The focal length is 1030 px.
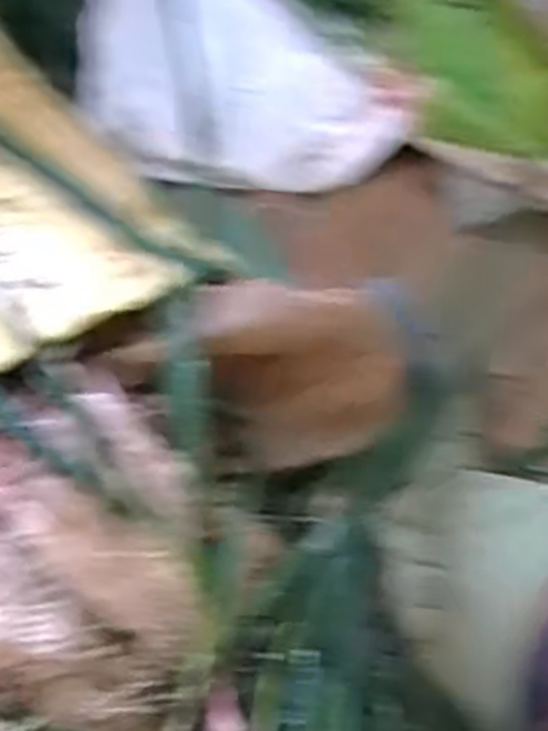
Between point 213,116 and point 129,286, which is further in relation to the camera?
point 213,116

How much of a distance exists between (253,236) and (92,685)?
0.396 meters

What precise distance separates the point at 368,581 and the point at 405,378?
0.444ft

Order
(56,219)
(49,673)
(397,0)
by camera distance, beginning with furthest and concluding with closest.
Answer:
(397,0) → (56,219) → (49,673)

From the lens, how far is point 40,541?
0.507 m

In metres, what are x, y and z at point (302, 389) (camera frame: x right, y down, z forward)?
(0.018, 0.015, 0.634)

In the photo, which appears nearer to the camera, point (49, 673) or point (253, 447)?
point (49, 673)

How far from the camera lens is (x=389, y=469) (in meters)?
0.680

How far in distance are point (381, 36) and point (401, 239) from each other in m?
0.168

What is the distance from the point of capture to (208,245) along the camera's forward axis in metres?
0.752

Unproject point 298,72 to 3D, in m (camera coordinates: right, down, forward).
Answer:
(0.021, -0.249, 0.895)

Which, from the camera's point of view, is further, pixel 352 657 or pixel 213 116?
pixel 213 116

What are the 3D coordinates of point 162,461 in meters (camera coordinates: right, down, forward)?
(-0.062, 0.053, 0.569)

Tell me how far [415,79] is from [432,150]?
0.190 ft

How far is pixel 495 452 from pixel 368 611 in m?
0.187

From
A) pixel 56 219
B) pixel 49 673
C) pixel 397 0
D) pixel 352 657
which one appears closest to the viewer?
pixel 49 673

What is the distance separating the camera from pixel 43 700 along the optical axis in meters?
0.490

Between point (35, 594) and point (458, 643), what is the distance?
0.224 m

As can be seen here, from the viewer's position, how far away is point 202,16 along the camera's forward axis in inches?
35.41

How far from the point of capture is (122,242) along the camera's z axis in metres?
0.669

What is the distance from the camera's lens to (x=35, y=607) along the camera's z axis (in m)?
0.493

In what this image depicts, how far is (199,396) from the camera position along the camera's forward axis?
1.955 feet

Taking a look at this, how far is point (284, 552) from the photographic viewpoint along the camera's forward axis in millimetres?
608
